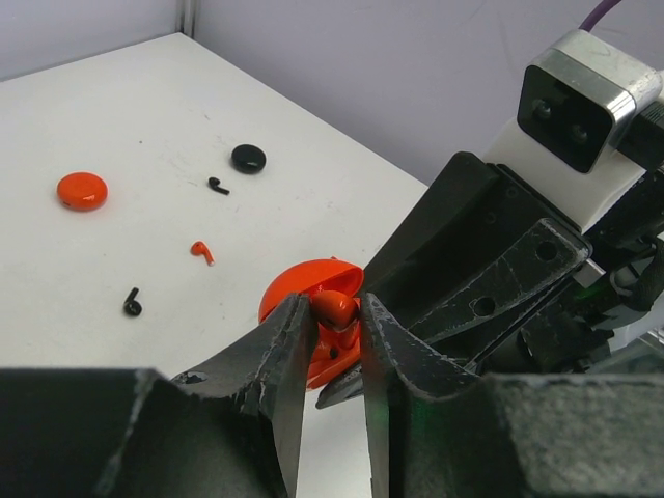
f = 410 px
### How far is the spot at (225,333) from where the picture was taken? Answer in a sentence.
The spot at (225,333) has a depth from the camera of 41.7 centimeters.

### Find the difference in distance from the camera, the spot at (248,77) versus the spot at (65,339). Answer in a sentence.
The additional distance from the camera to the spot at (248,77), beyond the spot at (65,339), is 37.1 centimeters.

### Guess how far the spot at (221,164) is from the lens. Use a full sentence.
The distance from the camera to the spot at (221,164) comes out to 56.9 centimeters.

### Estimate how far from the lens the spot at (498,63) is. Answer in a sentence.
In camera coordinates, the spot at (498,63) has a depth of 58.7 centimeters.

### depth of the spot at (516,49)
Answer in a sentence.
In this image, the depth of the spot at (516,49) is roughly 56.8 centimeters.

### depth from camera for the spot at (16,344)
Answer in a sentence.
From where the picture was taken, the spot at (16,344) is about 34.8 centimeters away.

